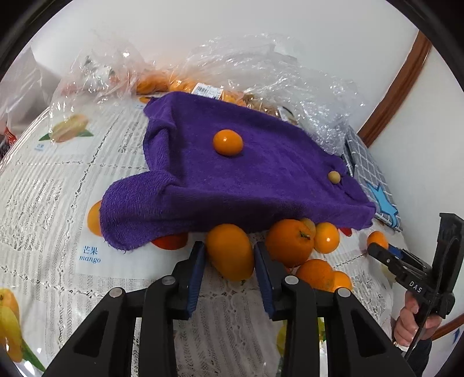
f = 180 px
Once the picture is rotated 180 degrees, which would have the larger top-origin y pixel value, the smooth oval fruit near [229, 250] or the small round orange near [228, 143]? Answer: The small round orange
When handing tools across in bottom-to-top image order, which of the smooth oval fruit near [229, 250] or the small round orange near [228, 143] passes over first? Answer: The smooth oval fruit
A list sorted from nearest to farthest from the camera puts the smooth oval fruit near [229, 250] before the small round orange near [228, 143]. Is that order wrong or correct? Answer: Correct
